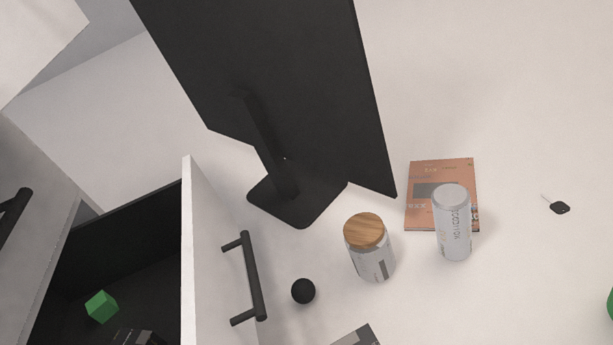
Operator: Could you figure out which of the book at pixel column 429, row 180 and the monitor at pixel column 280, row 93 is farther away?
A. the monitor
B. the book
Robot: B.
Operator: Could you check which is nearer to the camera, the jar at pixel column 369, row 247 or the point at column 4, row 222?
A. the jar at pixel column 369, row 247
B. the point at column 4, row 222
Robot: B.
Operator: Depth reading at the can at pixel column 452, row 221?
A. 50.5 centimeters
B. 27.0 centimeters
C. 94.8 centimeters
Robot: A.
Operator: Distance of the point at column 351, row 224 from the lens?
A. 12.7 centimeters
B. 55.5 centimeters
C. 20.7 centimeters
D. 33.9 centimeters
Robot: B.
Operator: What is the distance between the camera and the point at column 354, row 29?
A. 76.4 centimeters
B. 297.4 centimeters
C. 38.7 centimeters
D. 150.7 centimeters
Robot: C.
